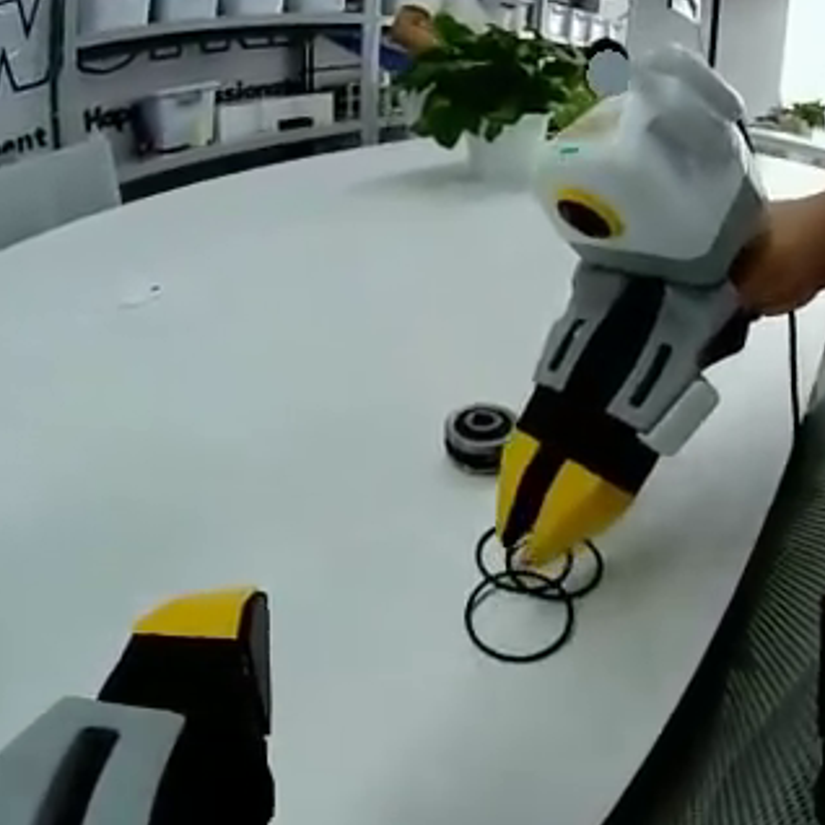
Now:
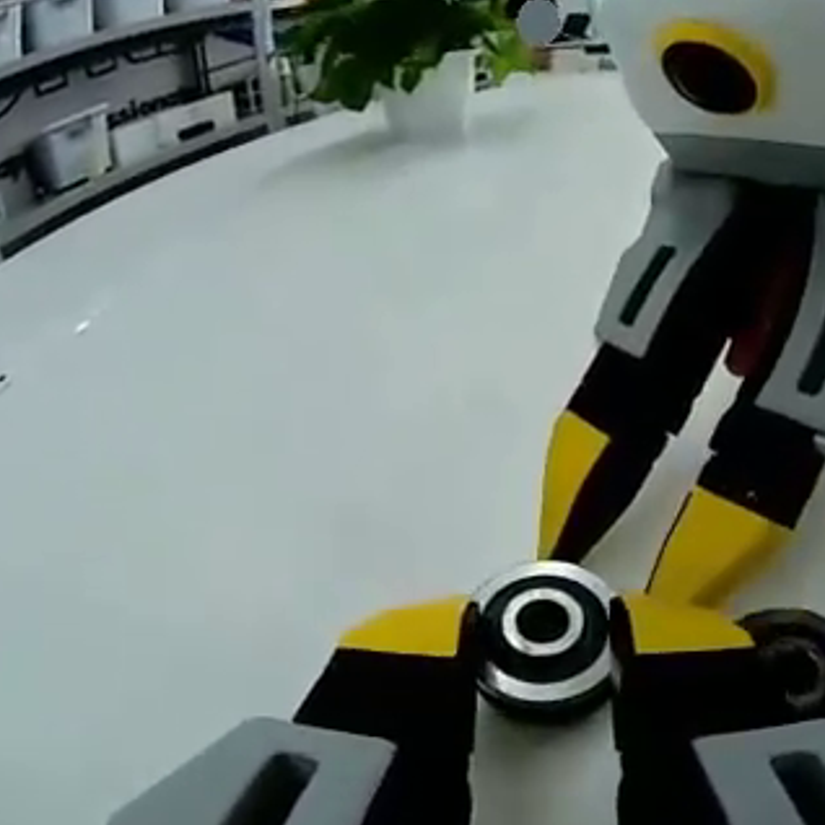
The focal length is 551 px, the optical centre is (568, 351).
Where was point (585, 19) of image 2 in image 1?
hidden
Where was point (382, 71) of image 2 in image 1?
[471, 120]
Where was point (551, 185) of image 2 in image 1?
hidden
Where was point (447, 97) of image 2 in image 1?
[520, 147]
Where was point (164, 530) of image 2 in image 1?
[294, 378]
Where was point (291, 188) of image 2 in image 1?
[386, 201]
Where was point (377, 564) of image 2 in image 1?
[413, 404]
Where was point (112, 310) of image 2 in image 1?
[246, 261]
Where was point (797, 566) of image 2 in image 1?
hidden
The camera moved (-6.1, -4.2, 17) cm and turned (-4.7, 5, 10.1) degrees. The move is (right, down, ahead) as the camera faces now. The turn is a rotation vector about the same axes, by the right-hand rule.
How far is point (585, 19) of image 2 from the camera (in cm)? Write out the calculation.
In image 1: hidden, so can't triangulate
Estimated depth ~ 185.3 cm
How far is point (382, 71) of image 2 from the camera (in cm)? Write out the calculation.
In image 1: (471, 120)
Lens distortion: too large to triangulate
Estimated depth ~ 65.3 cm
